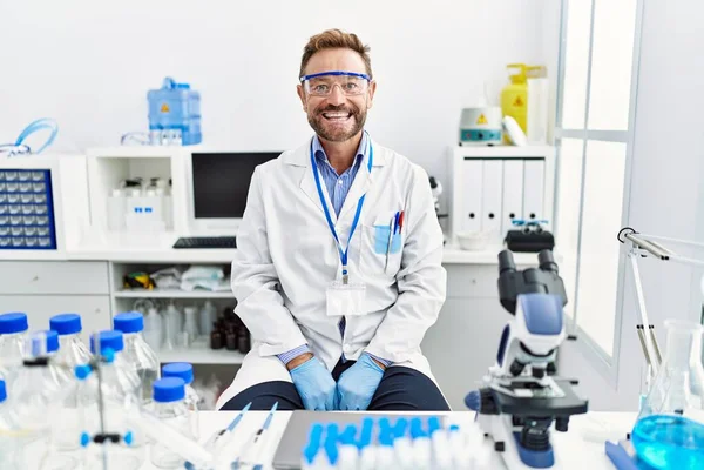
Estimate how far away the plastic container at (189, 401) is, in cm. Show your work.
Edge pixels: (181, 362), (196, 438)
True span ≈ 12.9 cm
Apparent span = sqrt((196 - 181)^2 + (438 - 362)^2) = 77 px
Focal length ≈ 610 px
Distance from the camera = focal length * true span / apparent span = 610 * 12.9 / 77 = 102.2 cm
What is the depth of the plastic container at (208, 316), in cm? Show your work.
Edge pixels: (209, 300), (206, 336)
True span ≈ 17.2 cm
Apparent span = sqrt((209 - 206)^2 + (336 - 300)^2) = 36 px
Distance from the camera = focal length * true span / apparent span = 610 * 17.2 / 36 = 291.4 cm
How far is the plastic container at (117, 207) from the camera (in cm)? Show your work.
Edge pixels: (116, 188), (116, 231)
True span ≈ 20.2 cm
Apparent span = 231 - 188 = 43 px
Distance from the camera = focal length * true span / apparent span = 610 * 20.2 / 43 = 286.6 cm
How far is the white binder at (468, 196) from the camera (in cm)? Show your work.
Edge pixels: (474, 160), (468, 233)
True span ≈ 32.3 cm
Apparent span = sqrt((474 - 468)^2 + (233 - 160)^2) = 73 px
Distance from the camera = focal length * true span / apparent span = 610 * 32.3 / 73 = 269.9 cm
